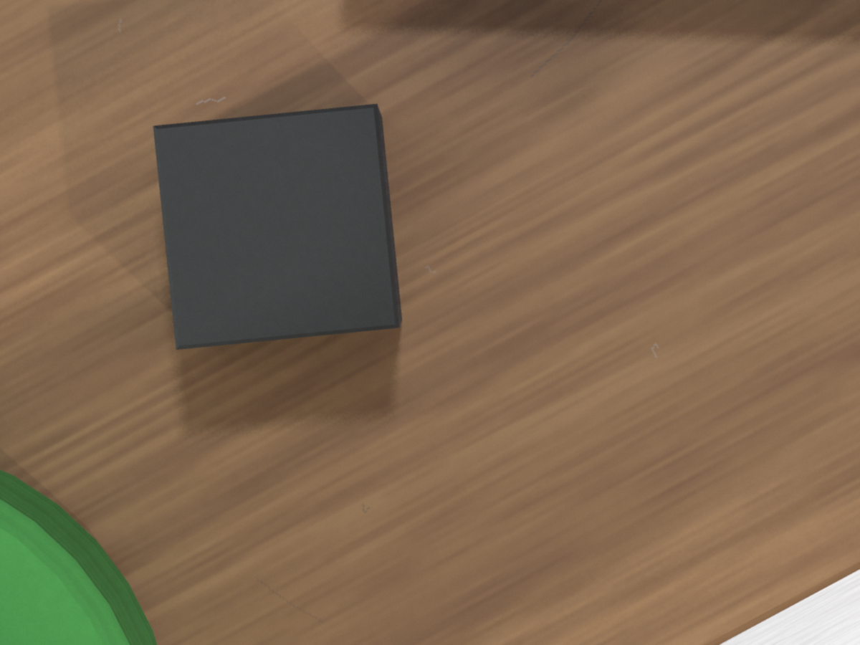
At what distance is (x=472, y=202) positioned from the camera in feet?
1.454

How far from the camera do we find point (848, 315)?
1.457ft

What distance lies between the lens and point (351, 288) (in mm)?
400

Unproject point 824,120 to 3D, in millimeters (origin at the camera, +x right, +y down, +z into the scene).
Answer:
(85, -43, 443)

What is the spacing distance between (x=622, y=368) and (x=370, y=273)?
72 mm

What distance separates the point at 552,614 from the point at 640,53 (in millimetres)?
123

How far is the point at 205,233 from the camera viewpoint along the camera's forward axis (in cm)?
40.0

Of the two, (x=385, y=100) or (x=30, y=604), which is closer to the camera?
(x=30, y=604)

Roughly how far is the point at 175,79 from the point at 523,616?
0.454 feet

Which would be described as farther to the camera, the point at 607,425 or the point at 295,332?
the point at 607,425

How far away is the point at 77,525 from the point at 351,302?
0.282 feet

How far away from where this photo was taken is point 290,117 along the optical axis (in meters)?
0.399

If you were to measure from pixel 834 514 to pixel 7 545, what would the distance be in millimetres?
176

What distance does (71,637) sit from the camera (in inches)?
16.19

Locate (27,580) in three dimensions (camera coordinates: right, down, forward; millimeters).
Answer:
(-80, 52, 411)

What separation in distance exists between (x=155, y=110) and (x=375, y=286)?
2.96 inches

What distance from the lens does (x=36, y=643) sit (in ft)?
1.350

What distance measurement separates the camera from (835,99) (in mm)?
442

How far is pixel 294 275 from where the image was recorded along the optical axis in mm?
400

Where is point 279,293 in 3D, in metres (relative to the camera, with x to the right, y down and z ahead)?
(-0.029, -0.006, 0.400)
